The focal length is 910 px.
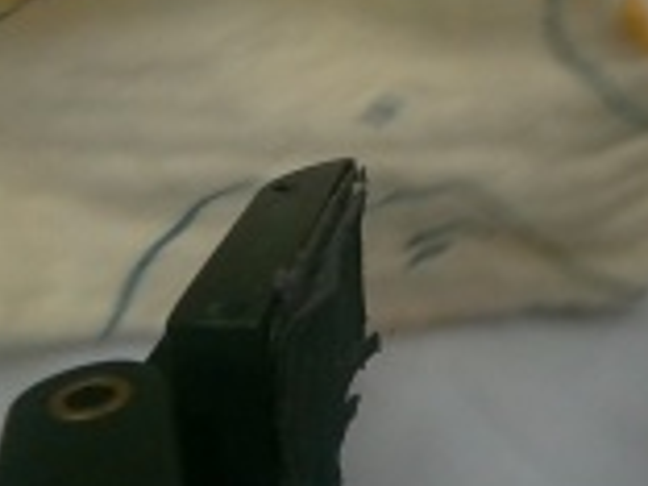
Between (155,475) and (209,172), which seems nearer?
(155,475)

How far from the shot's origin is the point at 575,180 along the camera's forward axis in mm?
106

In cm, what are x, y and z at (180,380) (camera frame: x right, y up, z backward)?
(-1.0, -1.0, -7.3)

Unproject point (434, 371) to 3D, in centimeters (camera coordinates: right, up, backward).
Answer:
(1.5, -1.7, -12.5)

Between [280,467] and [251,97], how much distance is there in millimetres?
65

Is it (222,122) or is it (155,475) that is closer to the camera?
(155,475)

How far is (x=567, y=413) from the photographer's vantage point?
11.8 centimetres

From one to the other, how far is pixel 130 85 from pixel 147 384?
68mm

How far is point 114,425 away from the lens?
6.7 centimetres

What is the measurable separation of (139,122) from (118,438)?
0.233 ft

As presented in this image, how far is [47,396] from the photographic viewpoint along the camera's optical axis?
0.071 meters

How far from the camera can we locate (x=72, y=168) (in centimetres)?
13.2

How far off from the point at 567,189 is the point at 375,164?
2.4 centimetres

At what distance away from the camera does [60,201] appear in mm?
132

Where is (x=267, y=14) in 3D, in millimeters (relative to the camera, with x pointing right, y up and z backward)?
(-7, 32, -127)

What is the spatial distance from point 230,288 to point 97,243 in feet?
0.184

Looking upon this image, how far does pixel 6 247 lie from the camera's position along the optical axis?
5.09 inches

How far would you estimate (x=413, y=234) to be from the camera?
0.367 feet

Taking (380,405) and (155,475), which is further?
(380,405)

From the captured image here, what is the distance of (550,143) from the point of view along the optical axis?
10.8cm

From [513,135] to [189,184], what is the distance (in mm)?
44
